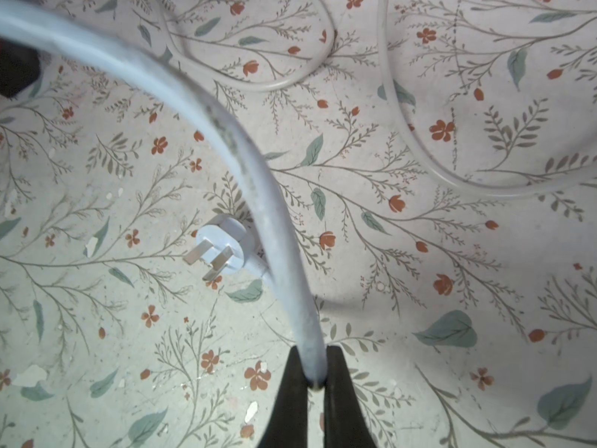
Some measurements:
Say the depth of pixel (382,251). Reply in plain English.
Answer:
I'd say 16.4 cm.
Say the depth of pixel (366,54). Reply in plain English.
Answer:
I'd say 20.3 cm.
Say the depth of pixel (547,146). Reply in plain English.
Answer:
I'd say 15.2 cm.
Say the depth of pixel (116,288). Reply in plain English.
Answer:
I'd say 21.1 cm.
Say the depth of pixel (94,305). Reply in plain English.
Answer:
I'd say 21.2 cm.
